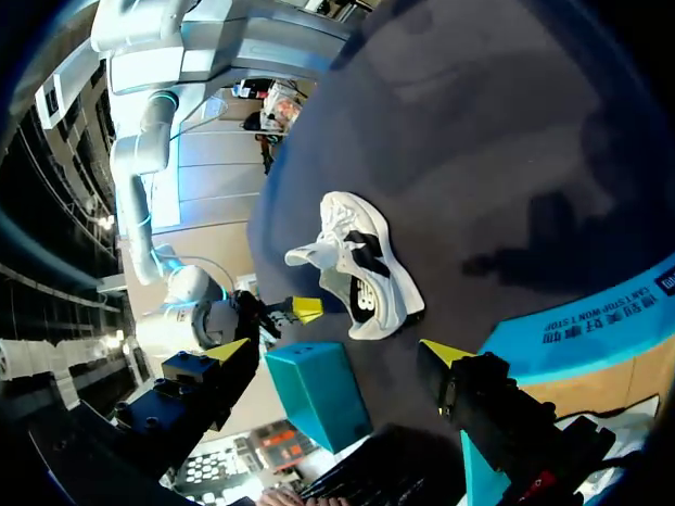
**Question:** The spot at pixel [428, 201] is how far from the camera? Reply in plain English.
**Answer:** Roughly 320 millimeters.

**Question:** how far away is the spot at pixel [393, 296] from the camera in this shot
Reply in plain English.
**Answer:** Close to 335 millimeters.

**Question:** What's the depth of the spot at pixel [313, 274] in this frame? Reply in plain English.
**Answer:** It's 644 millimeters away.

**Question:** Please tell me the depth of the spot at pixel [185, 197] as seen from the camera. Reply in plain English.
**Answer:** The depth is 2059 millimeters.

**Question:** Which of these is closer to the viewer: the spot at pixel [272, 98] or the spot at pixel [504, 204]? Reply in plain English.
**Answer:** The spot at pixel [504, 204] is in front.

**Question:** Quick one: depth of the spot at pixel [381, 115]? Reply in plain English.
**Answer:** About 356 millimeters.

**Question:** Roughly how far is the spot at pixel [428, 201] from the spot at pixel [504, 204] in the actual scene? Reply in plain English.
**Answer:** Somewhere around 119 millimeters.

